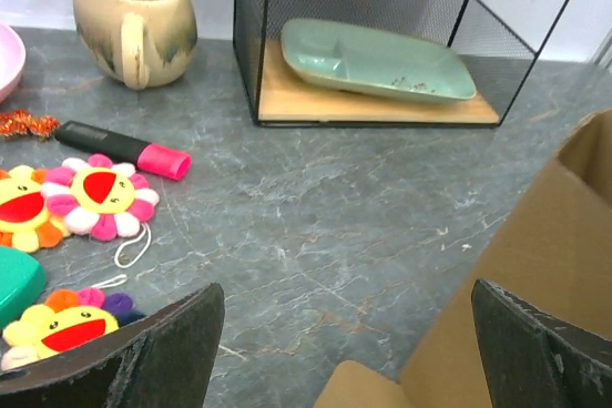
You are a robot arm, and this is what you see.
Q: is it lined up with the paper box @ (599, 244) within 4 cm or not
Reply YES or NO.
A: NO
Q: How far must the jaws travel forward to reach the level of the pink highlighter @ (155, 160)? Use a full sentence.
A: For the fingertips to be even with the pink highlighter @ (155, 160), the arm must advance 18.5 cm.
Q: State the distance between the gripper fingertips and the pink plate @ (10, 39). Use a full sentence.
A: The distance separating the pink plate @ (10, 39) from the fingertips is 42.7 cm.
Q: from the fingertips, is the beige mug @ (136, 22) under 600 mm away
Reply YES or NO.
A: YES
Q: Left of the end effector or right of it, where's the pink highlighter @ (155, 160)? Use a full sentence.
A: To reach the pink highlighter @ (155, 160), the hand has to go left.
